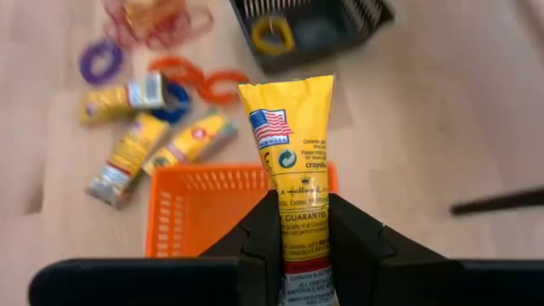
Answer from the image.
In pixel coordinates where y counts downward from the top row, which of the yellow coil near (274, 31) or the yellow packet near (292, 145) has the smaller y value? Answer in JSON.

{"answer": "the yellow coil"}

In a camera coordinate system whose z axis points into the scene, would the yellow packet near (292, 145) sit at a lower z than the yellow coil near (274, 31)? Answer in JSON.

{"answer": "yes"}

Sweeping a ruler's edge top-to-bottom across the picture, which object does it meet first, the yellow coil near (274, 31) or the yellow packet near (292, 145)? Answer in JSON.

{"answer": "the yellow coil"}

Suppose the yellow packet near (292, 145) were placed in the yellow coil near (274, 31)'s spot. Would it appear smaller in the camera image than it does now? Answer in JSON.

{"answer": "yes"}

